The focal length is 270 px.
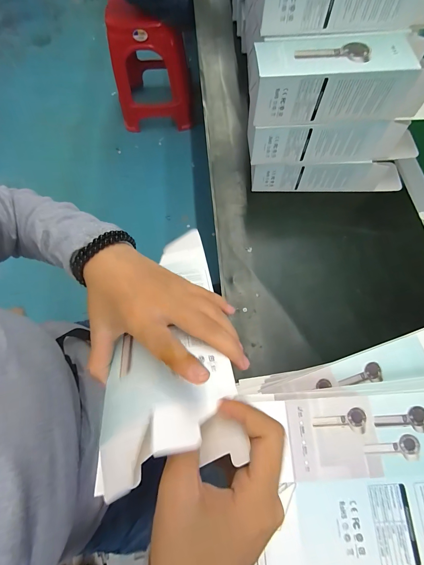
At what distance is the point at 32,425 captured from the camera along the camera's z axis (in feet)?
0.726

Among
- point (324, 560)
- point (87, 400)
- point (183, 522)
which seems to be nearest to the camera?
point (183, 522)

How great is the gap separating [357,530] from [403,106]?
1.329 feet

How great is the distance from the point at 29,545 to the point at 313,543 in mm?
199

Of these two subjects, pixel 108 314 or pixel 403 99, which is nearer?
pixel 108 314

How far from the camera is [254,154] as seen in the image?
340 mm

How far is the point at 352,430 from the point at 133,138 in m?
1.678

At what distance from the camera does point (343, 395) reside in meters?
0.234

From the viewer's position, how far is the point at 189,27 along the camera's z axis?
3.285 ft

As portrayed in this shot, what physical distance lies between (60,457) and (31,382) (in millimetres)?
66

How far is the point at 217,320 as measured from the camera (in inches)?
8.77

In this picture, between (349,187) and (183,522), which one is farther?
(349,187)

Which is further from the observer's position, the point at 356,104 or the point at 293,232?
the point at 293,232

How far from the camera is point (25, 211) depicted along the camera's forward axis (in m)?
0.294

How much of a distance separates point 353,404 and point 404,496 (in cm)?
7.0

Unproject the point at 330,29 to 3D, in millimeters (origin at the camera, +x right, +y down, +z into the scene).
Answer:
(128, -274, 262)

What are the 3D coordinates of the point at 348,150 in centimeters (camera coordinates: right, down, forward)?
(18.3, -17.9, 33.9)

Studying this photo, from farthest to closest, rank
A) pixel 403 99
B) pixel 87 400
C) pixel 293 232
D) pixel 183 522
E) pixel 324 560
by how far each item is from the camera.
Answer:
pixel 293 232
pixel 87 400
pixel 403 99
pixel 324 560
pixel 183 522

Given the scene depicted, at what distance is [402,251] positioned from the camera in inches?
14.61

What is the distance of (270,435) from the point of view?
16.0 cm

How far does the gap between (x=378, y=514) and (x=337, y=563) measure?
0.045 m

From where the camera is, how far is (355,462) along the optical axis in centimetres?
22.3

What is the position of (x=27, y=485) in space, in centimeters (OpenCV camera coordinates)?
(-12.8, 14.0, 20.3)
